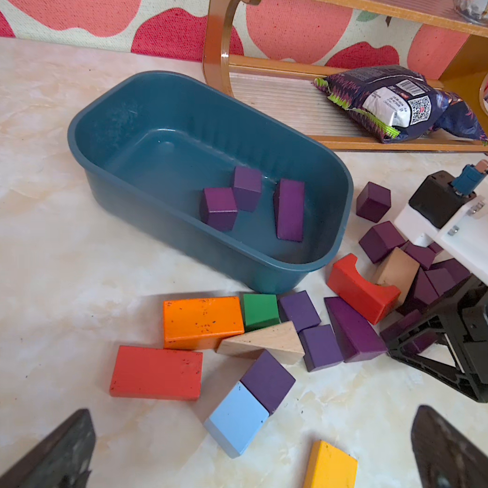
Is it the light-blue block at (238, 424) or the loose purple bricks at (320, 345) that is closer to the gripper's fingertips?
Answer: the light-blue block
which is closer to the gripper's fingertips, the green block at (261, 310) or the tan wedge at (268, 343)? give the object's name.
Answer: the tan wedge
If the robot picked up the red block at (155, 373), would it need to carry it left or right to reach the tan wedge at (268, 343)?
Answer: right
